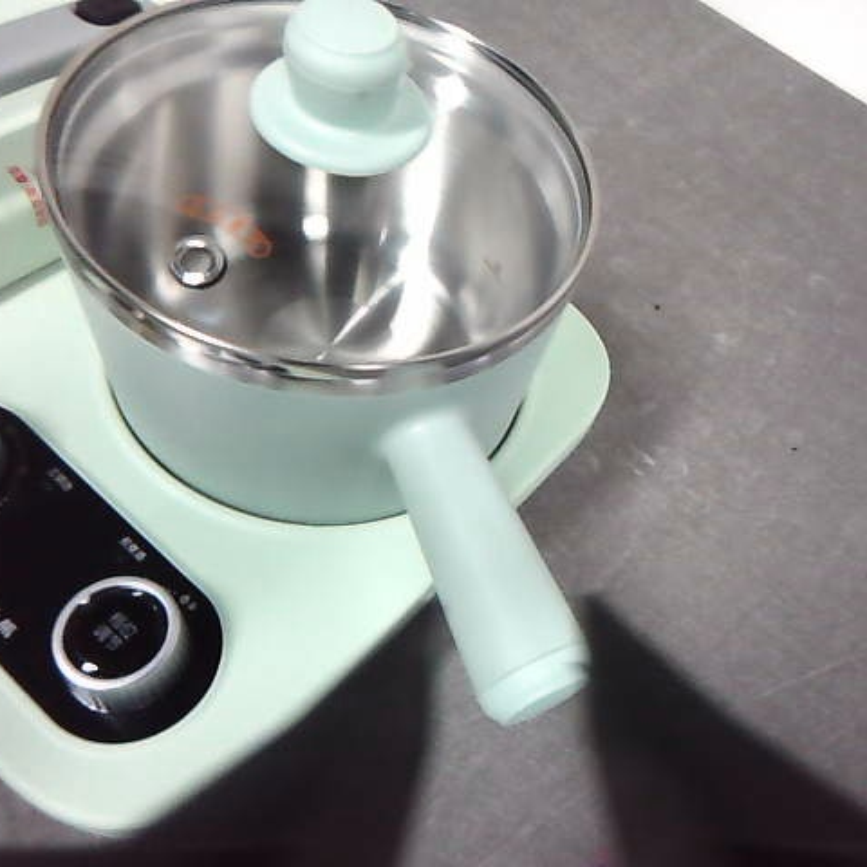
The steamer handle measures 0.030 meters across.
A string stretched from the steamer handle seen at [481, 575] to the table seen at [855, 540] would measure 0.249 meters.
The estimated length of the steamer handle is 0.084 meters.
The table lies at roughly 0.388 meters from the camera.
